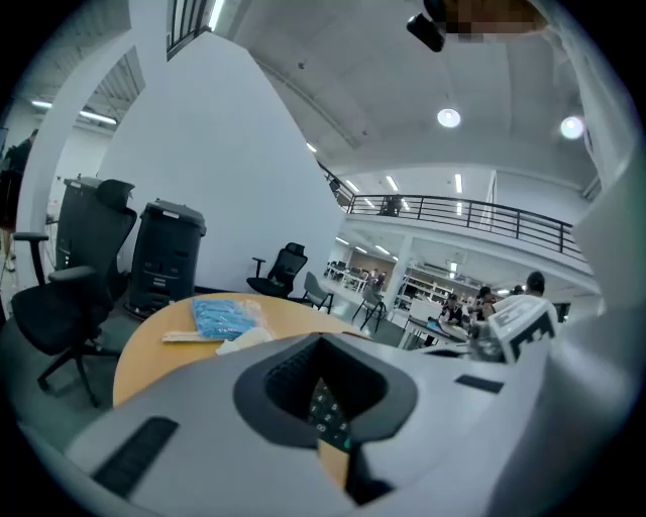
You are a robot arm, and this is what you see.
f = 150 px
**Seen from the camera, which is farther off, the surface at 309,149 or the surface at 365,257?**
The surface at 365,257.

**How far away does the surface at 190,264 sit from the point where this was shot in meters? Round it.**
Approx. 1.1 m.

**From where this photo was taken, how far away is the surface at 402,131 in meters? Round it.**
Approx. 3.9 m.

**the depth at the surface at 248,337 in meters? Round it.**
Approx. 0.4 m.

